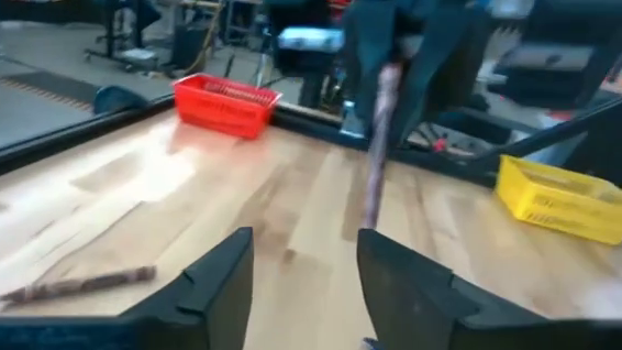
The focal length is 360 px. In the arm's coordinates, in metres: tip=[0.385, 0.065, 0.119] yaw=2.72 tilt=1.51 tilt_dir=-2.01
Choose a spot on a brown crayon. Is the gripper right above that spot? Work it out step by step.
Brown crayon: pixel (33, 293)
Going straight down, the gripper lands: below the image
Error right in the image: about -0.139 m
Error up in the image: about 0.080 m
Image right, in the arm's axes = (cos(yaw), sin(yaw)) = (cos(2.72), sin(2.72)) = (-0.912, 0.409)
Image up, in the arm's axes = (-sin(yaw), cos(yaw)) = (-0.409, -0.912)
Move = error right * image right + error up * image up = -0.139 * (-0.912, 0.409) + 0.080 * (-0.409, -0.912) = (0.094, -0.130) m
Target = tip + move = (0.385, 0.065) + (0.094, -0.130) = (0.479, -0.065) m
Length of the move = sqrt(0.094^2 + (-0.130)^2) = 0.160 m
Lined up (within 0.02 m)? 0.160 >= 0.02, so no
